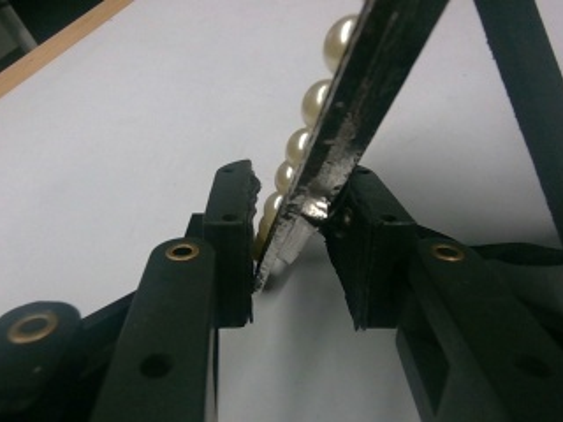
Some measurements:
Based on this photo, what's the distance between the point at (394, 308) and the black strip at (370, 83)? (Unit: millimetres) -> 52 mm.
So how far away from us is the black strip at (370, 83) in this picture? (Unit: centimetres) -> 6 cm.
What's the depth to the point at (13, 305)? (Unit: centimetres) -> 17 cm.
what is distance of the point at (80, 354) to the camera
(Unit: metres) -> 0.06 m.
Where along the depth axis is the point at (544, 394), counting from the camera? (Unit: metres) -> 0.05 m.
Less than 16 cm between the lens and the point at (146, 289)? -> Yes.
